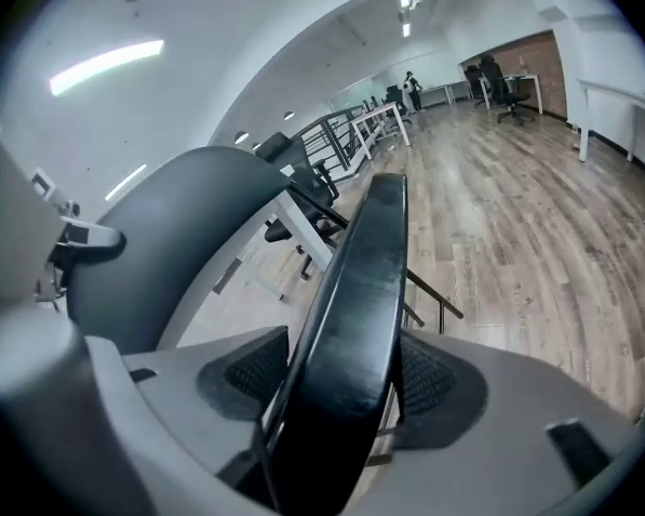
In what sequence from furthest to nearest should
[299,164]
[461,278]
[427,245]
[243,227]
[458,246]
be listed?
[299,164], [427,245], [458,246], [461,278], [243,227]

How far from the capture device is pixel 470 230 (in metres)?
0.772

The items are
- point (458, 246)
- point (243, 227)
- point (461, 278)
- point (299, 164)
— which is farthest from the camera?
point (299, 164)

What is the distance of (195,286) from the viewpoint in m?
0.253

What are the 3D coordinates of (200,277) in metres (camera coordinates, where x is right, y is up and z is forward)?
(-0.223, -0.037, 0.262)

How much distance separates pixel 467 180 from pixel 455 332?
1.308 m

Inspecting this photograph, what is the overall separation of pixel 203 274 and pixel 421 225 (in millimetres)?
1228

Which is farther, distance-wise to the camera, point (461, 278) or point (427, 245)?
point (427, 245)

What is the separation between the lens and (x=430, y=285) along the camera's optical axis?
74.7cm

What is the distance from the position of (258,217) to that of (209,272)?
6.70 inches

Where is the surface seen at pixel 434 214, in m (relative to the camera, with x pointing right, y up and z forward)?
(0.823, 0.313, 1.019)

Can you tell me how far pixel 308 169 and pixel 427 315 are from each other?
1.371 metres

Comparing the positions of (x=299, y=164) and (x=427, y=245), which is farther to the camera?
(x=299, y=164)

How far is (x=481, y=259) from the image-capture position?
644 millimetres

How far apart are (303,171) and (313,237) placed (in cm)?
103.9

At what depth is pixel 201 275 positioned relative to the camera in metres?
0.264

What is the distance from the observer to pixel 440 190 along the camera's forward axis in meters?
1.139

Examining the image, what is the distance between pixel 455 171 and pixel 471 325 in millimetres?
1471

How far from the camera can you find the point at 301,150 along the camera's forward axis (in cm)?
127.0

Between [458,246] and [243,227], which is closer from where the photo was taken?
[243,227]

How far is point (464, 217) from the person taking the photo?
0.851 metres

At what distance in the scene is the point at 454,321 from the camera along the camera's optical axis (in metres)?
0.572

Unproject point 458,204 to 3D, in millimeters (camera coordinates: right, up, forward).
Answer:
(996, 381, 937)
